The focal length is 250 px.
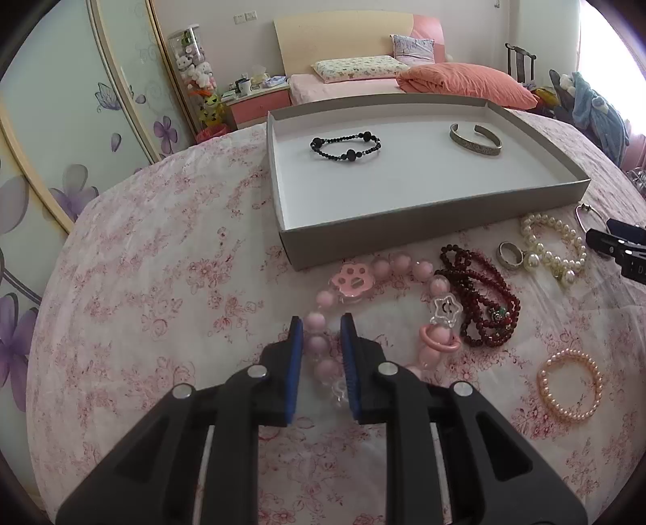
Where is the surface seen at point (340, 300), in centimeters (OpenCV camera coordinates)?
(1.0, 2.1, 13.8)

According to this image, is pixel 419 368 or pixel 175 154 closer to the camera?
pixel 419 368

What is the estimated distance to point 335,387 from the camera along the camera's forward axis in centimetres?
11.0

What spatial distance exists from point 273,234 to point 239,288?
0.047 metres

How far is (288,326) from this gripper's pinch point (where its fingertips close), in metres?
0.018

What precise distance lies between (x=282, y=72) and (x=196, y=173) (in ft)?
6.415

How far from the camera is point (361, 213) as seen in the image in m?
0.173

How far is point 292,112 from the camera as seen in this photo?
25.1 centimetres

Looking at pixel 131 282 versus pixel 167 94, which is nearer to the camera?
pixel 131 282

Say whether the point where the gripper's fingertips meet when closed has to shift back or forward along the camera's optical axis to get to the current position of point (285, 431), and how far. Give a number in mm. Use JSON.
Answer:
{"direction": "back", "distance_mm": 32}

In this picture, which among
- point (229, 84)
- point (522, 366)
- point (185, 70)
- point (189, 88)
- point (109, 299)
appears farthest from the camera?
point (229, 84)

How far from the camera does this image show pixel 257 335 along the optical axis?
0.429ft

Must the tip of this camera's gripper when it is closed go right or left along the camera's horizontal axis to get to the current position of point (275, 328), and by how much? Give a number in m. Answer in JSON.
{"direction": "left", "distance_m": 0.025}

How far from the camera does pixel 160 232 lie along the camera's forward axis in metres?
0.197

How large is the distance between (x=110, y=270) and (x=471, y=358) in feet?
0.990

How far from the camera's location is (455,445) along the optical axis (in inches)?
1.85

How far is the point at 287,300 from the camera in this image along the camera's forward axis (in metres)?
0.142

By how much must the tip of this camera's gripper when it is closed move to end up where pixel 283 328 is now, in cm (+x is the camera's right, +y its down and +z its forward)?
(-2.1, 0.1, 0.1)

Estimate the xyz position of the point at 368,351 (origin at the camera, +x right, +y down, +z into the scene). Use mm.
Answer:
(17, 33, 87)

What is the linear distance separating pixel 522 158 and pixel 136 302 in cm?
42.1

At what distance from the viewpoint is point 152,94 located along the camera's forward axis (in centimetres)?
103.2

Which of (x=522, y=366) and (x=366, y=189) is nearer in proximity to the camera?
(x=522, y=366)

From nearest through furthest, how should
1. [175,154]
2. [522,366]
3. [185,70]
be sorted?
[522,366] < [175,154] < [185,70]

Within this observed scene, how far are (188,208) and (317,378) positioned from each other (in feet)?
0.636

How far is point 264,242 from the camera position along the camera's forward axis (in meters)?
0.170

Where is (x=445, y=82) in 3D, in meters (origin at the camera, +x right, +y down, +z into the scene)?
(0.557, -0.812, 0.788)

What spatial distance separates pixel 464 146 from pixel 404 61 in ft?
6.329
